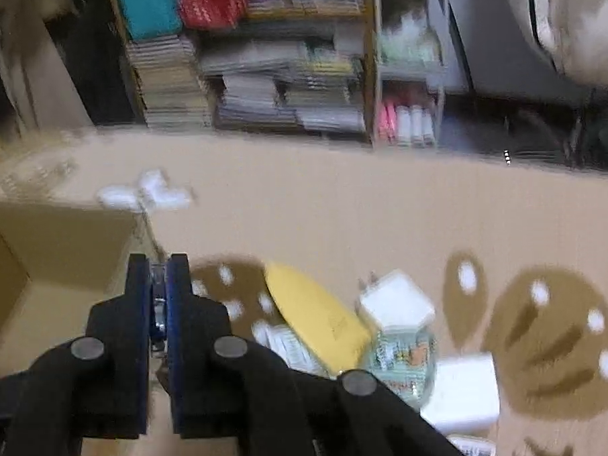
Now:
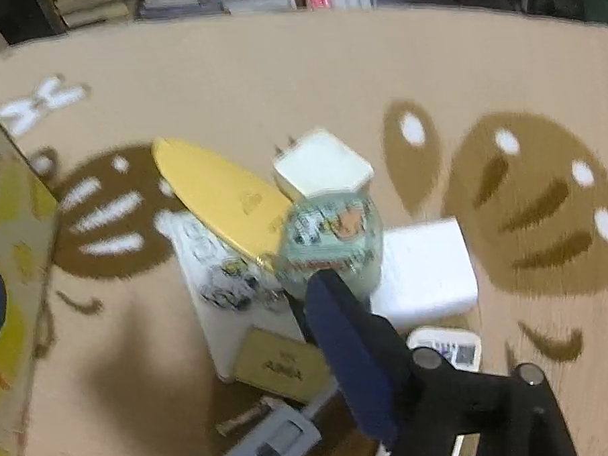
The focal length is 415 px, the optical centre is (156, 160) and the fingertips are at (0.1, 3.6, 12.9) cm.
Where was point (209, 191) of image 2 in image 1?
[307, 314]
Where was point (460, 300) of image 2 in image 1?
[485, 417]
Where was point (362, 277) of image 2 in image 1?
[419, 396]
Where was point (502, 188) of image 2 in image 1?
[530, 331]
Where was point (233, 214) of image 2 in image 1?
[325, 336]
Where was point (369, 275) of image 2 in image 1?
[424, 395]
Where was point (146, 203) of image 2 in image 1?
[247, 313]
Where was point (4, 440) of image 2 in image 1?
out of view
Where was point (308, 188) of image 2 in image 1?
[384, 322]
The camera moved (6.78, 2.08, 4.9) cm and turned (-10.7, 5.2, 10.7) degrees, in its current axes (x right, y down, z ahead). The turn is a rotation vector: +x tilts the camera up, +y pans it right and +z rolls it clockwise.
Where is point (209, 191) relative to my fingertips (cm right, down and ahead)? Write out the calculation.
Match in image 1: (307, 314)
Lens distortion: too large to triangulate
Estimated depth ≈ 25.2 cm
Right of the camera = (x − centre x) × depth ÷ focal length = (209 − 156) × 25.2 ÷ 415 = 3.2 cm
Down from the camera = (y − centre y) × depth ÷ focal length = (191 − 160) × 25.2 ÷ 415 = 1.9 cm
From the fingertips = (right, down, depth) − fingertips = (3.2, 1.9, 25.2) − (0.1, 3.6, 12.9) = (3.1, -1.7, 12.3) cm
Between the fingers? no
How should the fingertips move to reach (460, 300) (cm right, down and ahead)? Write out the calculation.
Match in image 1: (485, 417)
Lens distortion: too large to triangulate
Estimated depth ≈ 16.2 cm
Right of the camera ≈ 15.7 cm
Down from the camera ≈ 7.2 cm
From the fingertips = (right, down, depth) − fingertips = (15.7, 7.2, 16.2) − (0.1, 3.6, 12.9) = (15.6, 3.6, 3.3) cm
Between the fingers? no
